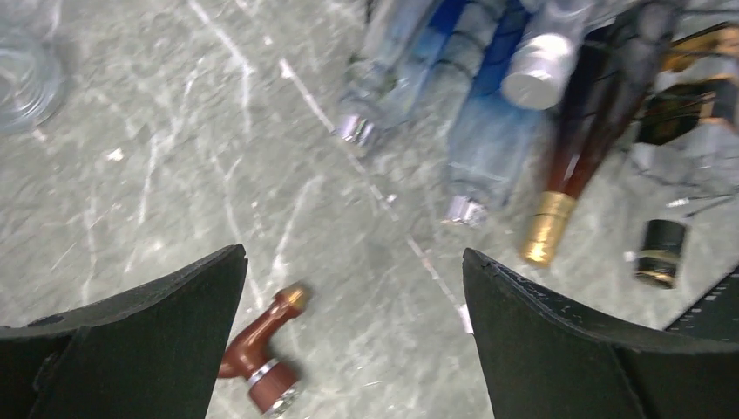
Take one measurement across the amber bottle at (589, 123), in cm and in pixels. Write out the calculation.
Physical size ≈ 5.5 cm
Edge pixels: (560, 110), (618, 136)
Size in the image = √((618 − 560)² + (136 − 110)²) = 64 px
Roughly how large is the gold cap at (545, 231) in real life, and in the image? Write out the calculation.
Physical size ≈ 6.6 cm
Edge pixels: (533, 264), (561, 192)
Size in the image = √((561 − 533)² + (264 − 192)²) = 77 px
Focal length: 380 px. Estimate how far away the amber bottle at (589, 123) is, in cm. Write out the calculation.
Depth = focal length × physical size / size in the image = 380 × 5.5 / 64 = 32.7 cm
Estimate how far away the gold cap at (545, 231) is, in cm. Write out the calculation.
Depth = focal length × physical size / size in the image = 380 × 6.6 / 77 = 32.6 cm
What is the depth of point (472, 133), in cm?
29.3
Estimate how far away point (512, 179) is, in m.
0.28
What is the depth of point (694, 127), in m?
0.31
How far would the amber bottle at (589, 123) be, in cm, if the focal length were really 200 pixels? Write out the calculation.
Depth = focal length × physical size / size in the image = 200 × 5.5 / 64 = 17.2 cm
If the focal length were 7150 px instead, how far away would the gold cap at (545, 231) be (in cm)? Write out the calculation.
Depth = focal length × physical size / size in the image = 7150 × 6.6 / 77 = 612.9 cm
